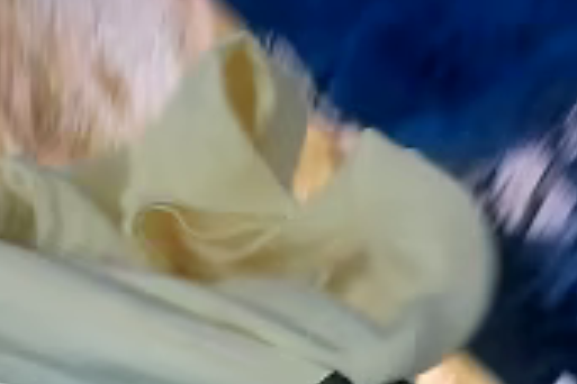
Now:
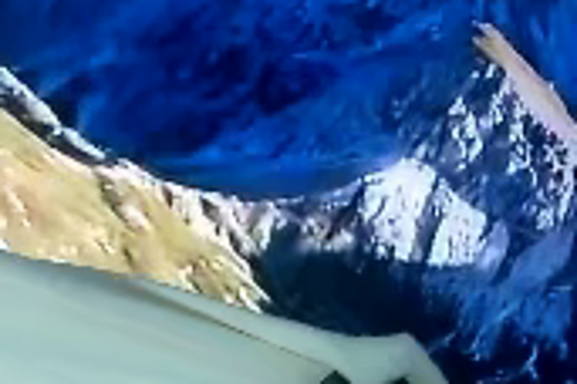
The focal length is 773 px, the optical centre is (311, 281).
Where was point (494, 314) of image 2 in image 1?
[565, 277]
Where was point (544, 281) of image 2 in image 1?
out of view
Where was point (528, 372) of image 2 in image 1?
out of view
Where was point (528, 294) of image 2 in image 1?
out of view
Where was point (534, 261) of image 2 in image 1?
out of view
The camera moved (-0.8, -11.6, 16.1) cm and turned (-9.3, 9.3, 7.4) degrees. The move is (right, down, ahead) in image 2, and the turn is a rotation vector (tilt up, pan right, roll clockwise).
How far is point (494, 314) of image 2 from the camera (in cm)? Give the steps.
Match in image 1: (565, 277)
Lens distortion: small
Corrected for the turn = (565, 277) rotated by (9.3, -9.3, -7.4) degrees = (425, 129)
Parallax in y = 129 - 314 = -185 px
Pixels from centre = 129 - 281 = -152 px
Depth = (focal length × move down - pixels from centre × move ahead) / parallax = (773 × (-11.6) - (-152) × 16.1) / (-185) = (-8966.8 - (-2447.2)) / (-185) = -6519.6 / (-185) = 35.2 cm
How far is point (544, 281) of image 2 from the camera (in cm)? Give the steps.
Match in image 1: out of view, so can't triangulate
Estimated depth ≈ 35.4 cm
